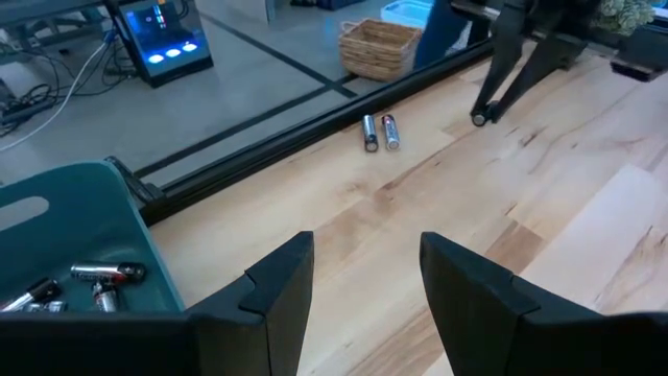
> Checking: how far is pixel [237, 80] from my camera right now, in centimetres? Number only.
226.5
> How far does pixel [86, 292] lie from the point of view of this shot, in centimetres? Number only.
24.2
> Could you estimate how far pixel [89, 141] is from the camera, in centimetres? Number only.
184.9
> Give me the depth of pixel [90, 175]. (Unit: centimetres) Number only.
22.7
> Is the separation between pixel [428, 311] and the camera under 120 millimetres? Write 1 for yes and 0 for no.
0
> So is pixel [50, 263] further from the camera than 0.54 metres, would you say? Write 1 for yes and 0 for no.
0
